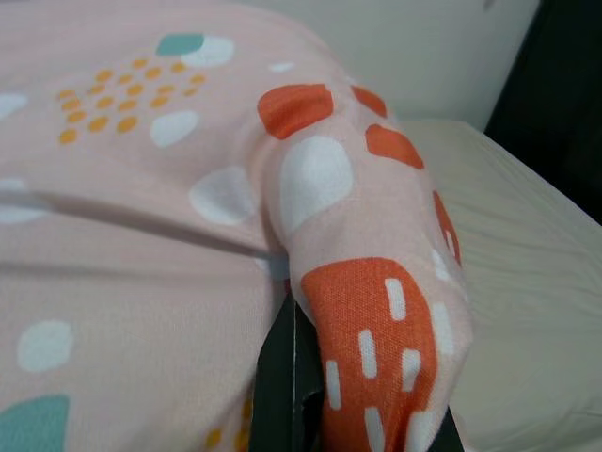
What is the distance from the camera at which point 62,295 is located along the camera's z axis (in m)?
0.094

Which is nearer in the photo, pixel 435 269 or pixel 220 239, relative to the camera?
pixel 435 269

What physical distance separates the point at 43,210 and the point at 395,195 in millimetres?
99

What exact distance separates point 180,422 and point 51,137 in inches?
3.94

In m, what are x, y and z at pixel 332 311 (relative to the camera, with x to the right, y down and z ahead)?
(0.005, 0.016, 0.068)

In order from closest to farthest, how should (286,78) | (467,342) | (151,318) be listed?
(467,342) → (151,318) → (286,78)

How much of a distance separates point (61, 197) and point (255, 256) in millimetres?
60

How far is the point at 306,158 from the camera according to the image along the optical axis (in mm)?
98

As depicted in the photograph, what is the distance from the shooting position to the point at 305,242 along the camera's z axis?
0.280ft

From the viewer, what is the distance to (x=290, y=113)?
4.51 inches

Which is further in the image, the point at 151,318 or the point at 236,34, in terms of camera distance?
the point at 236,34

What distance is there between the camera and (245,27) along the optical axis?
0.154m

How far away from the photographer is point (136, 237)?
10.8cm

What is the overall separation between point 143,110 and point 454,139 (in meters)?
0.986

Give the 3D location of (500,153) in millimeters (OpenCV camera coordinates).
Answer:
(506, -174, 969)

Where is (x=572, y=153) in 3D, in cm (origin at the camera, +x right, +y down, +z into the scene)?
(66.4, -16.8, 93.5)

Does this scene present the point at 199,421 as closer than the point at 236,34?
Yes

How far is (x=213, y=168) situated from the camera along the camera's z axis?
117 millimetres

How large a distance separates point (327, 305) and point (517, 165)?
3.395 ft

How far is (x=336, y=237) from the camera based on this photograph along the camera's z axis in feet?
0.259

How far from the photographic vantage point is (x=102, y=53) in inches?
5.90

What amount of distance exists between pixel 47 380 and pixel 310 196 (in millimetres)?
70

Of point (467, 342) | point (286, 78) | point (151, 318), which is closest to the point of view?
point (467, 342)
